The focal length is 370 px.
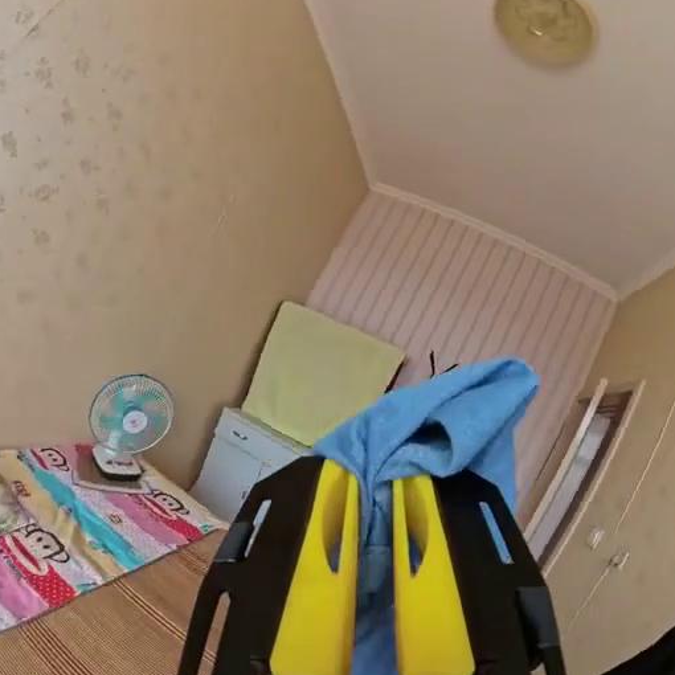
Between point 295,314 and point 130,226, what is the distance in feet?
5.55

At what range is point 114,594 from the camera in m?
0.81

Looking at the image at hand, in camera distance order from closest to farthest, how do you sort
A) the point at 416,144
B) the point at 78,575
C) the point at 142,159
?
the point at 78,575
the point at 142,159
the point at 416,144

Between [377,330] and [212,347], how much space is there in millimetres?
1446

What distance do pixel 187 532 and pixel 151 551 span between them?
9.96 inches

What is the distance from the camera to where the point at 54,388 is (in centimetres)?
139.7

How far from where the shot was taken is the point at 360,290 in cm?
343.9

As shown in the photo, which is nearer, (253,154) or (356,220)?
(253,154)

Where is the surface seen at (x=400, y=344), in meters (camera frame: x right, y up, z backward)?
(0.536, -0.052, -3.209)

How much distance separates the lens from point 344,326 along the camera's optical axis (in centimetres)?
300.8

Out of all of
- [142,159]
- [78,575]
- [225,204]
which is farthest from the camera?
[225,204]

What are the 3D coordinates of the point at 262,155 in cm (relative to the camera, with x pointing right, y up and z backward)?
(-45.3, 109.9, -215.2)

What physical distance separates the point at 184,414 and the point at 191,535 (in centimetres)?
114.8

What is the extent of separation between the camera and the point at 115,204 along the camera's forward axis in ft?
4.66

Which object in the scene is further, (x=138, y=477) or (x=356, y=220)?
(x=356, y=220)

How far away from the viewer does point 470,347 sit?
3107mm

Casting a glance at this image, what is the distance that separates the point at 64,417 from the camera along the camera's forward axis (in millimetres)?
1472

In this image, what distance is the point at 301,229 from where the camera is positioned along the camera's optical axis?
2931mm

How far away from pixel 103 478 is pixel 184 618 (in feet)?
2.91

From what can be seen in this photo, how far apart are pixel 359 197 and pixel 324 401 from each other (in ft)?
6.73

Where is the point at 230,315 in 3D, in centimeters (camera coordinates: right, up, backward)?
(-72.0, 16.8, -253.4)

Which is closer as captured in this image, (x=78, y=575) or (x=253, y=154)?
(x=78, y=575)

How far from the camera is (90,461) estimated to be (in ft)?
5.06
